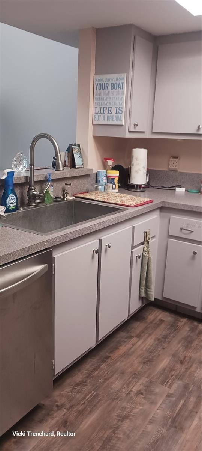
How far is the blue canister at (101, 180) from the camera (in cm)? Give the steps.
Edges: (101, 169), (100, 191)
Real size: about 16.5 cm
Size in the image = sqrt((101 - 100)^2 + (191 - 169)^2) = 22 px
Focal length: about 360 px
Depth = focal length * real size / size in the image = 360 * 16.5 / 22 = 270.0 cm
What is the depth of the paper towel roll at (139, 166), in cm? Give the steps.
Edges: (139, 148), (138, 185)
Real size: about 28.2 cm
Size in the image = sqrt((139 - 138)^2 + (185 - 148)^2) = 37 px
Depth = focal length * real size / size in the image = 360 * 28.2 / 37 = 274.4 cm
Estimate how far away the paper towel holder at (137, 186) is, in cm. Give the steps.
Edges: (130, 165), (130, 191)
Real size: about 20.3 cm
Size in the image = 191 - 165 = 26 px
Depth = focal length * real size / size in the image = 360 * 20.3 / 26 = 281.1 cm
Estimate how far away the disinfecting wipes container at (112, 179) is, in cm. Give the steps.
Edges: (112, 170), (111, 192)
Real size: about 17.0 cm
Size in the image = sqrt((112 - 111)^2 + (192 - 170)^2) = 22 px
Depth = focal length * real size / size in the image = 360 * 17.0 / 22 = 278.2 cm
